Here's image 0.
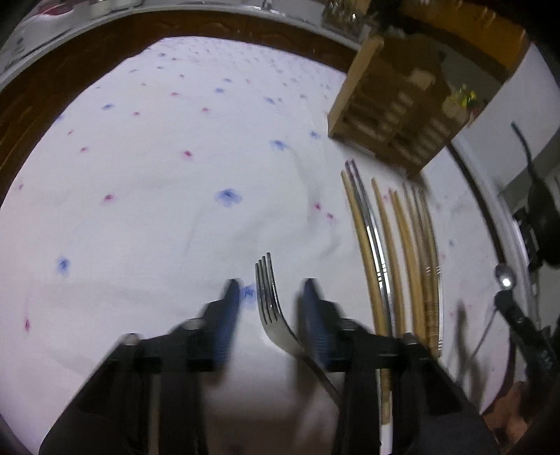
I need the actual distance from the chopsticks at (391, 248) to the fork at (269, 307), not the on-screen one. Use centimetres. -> 12.7 cm
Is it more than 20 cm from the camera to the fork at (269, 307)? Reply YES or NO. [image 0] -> NO
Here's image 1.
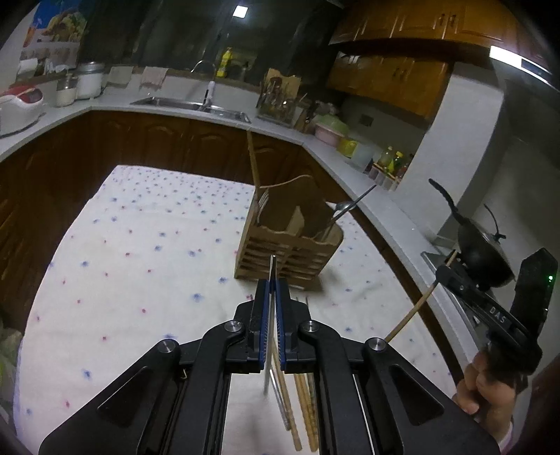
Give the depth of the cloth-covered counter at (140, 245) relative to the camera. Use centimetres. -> 33.7 cm
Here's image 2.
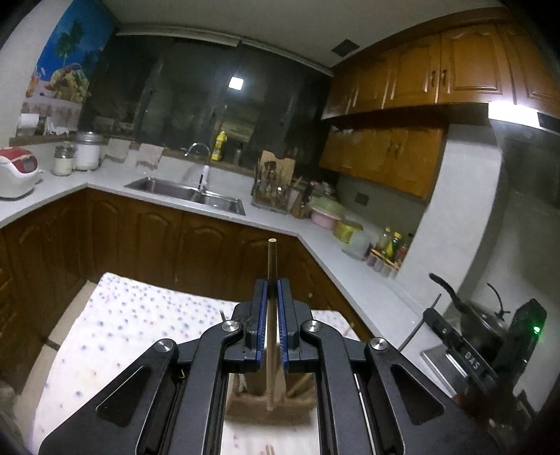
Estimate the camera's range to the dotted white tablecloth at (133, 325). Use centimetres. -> 38.7 cm
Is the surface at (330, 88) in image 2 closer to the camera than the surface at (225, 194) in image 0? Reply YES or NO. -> NO
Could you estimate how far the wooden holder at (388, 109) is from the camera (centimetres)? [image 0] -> 18.4 cm
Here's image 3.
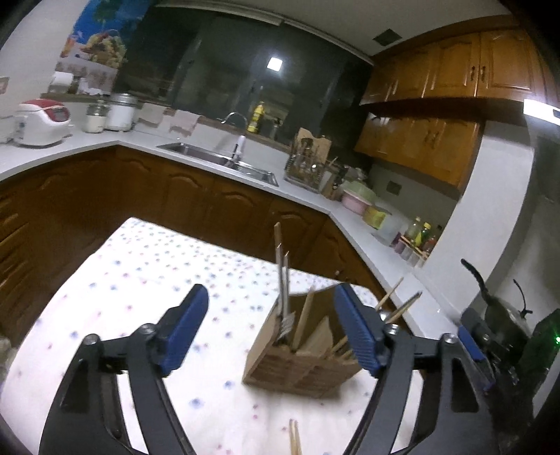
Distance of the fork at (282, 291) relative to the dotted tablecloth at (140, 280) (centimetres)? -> 29.4 cm
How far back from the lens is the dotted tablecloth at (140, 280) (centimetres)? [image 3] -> 35.2 cm
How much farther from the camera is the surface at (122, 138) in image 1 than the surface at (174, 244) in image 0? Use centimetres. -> 90.4 cm
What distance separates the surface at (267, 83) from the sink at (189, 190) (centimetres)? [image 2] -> 120.8 cm
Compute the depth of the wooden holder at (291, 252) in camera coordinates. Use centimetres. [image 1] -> 33.3 cm
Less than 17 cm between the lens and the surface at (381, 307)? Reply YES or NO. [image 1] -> NO
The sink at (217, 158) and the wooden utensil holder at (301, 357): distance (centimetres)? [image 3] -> 151.9 cm
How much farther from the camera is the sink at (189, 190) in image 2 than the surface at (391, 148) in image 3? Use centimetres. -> 30.6 cm
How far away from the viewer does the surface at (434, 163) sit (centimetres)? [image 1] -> 73.3 cm
